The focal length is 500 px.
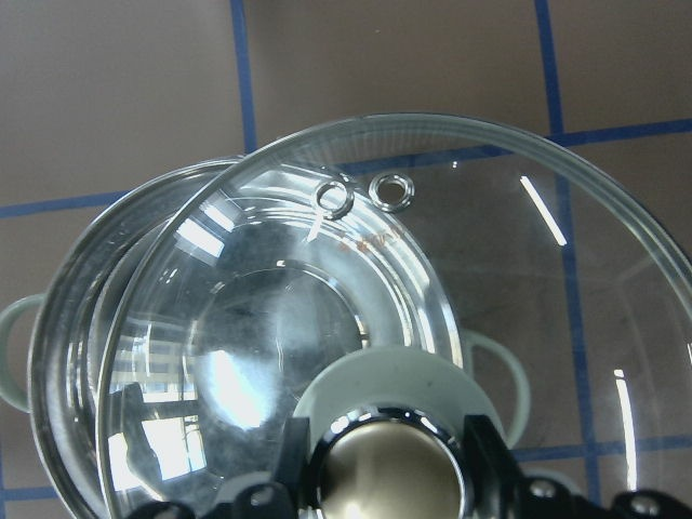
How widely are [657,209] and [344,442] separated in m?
0.350

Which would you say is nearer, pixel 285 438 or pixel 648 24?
pixel 285 438

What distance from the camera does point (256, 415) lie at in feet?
0.776

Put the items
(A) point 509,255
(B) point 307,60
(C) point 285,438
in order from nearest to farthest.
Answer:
(C) point 285,438 → (A) point 509,255 → (B) point 307,60

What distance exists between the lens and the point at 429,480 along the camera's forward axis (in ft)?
0.431

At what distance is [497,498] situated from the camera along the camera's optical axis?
0.120m

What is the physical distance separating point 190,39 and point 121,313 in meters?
0.283

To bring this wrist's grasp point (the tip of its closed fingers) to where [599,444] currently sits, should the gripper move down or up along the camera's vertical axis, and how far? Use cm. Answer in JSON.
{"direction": "down", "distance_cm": 8.3}

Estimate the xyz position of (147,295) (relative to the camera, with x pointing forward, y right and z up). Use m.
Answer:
(0.222, -0.091, -0.018)

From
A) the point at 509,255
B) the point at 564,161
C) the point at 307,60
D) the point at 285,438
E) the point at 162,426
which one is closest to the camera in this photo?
the point at 285,438

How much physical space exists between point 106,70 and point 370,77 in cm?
22.1

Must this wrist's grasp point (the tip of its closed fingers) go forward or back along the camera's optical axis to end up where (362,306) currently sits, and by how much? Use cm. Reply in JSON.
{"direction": "forward", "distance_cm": 9.5}

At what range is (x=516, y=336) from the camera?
385mm

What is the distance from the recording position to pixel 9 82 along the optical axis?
0.423 metres

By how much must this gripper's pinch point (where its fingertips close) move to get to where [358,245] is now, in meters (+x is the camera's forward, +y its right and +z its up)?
(0.082, -0.008, 0.065)

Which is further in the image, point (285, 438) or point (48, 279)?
point (48, 279)

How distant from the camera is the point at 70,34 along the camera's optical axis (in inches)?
16.52

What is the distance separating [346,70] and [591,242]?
0.750 ft

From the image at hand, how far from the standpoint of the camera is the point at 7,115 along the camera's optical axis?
422 mm

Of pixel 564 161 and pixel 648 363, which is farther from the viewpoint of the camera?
pixel 648 363

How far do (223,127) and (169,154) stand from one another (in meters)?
0.050

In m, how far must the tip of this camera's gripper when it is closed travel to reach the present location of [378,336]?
0.102

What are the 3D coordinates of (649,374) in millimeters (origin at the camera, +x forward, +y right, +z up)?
(376, 224, -89)

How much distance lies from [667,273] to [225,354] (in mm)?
194

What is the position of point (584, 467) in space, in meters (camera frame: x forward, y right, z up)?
(0.378, 0.176, -0.161)

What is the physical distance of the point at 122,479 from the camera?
214mm

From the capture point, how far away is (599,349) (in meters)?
0.379
